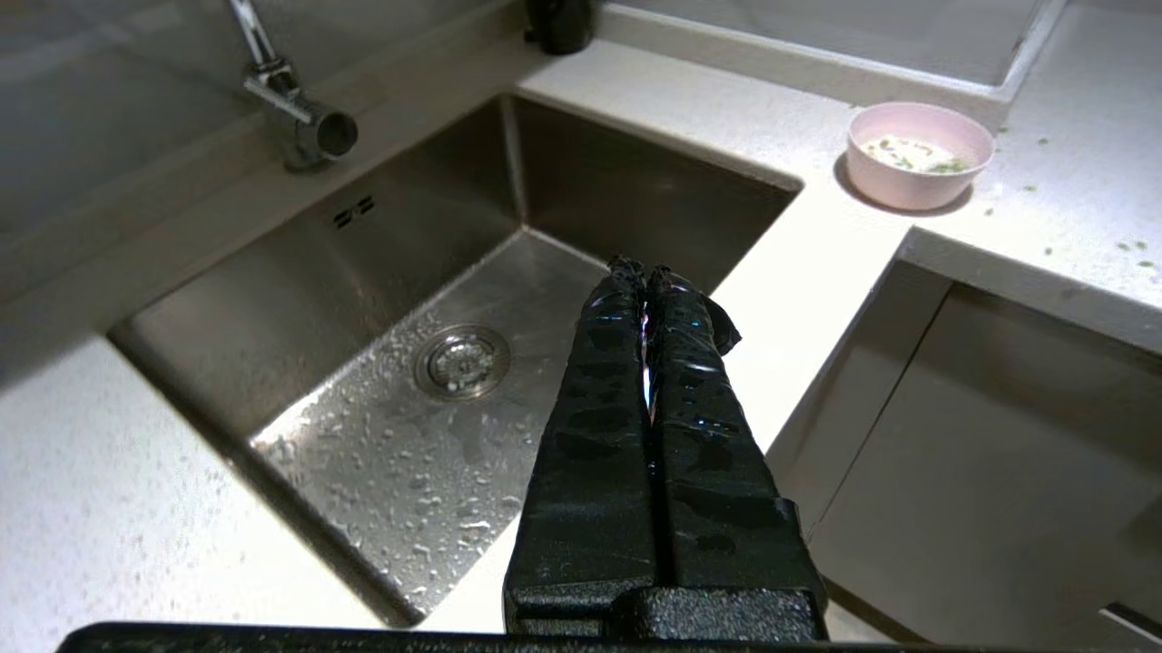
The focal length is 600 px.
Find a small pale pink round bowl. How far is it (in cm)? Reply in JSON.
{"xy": [905, 189], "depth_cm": 49.8}
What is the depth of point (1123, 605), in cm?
68.0
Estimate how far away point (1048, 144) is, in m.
0.569
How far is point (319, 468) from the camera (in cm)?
62.8
